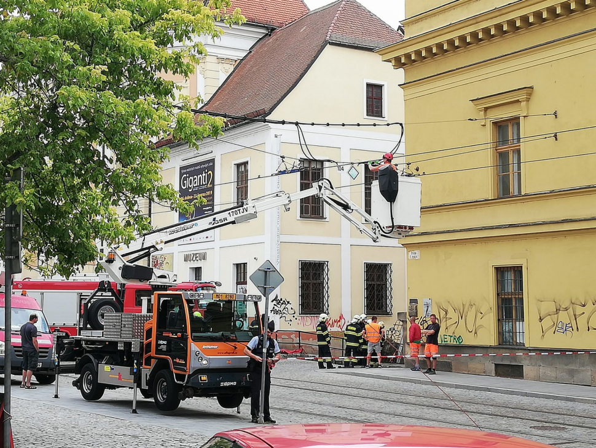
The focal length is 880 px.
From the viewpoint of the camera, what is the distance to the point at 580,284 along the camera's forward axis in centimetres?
2253

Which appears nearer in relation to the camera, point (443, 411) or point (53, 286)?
point (443, 411)

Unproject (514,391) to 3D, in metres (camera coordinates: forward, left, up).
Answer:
(20.80, -5.13, -3.95)

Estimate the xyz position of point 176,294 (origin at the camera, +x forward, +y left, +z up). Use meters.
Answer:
(16.92, 2.35, -1.36)

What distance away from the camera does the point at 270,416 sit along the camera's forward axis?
15.7 meters

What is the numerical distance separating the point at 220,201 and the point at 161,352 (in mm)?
21058

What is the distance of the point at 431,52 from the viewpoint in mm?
26953

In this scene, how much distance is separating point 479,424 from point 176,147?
91.5 feet

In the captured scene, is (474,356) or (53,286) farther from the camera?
(53,286)

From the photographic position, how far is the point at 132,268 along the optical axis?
22922mm

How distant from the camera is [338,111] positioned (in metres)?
36.7

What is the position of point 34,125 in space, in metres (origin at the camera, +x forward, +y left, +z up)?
(11.44, 3.43, 1.28)

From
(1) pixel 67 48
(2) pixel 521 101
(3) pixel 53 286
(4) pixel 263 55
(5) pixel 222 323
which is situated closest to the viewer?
(1) pixel 67 48

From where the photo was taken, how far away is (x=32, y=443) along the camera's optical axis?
1251 centimetres

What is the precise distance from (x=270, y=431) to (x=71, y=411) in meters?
13.7

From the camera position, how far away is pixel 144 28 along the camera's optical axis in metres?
12.3

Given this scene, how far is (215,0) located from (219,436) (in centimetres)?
1003

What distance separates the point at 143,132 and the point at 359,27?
27.7 meters

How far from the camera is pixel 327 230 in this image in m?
36.2

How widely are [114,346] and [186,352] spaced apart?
2524 mm

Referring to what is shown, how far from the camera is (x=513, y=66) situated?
80.1ft

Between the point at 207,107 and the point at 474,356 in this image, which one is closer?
the point at 474,356

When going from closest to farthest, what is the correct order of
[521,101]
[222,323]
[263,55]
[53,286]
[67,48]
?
[67,48] < [222,323] < [521,101] < [53,286] < [263,55]
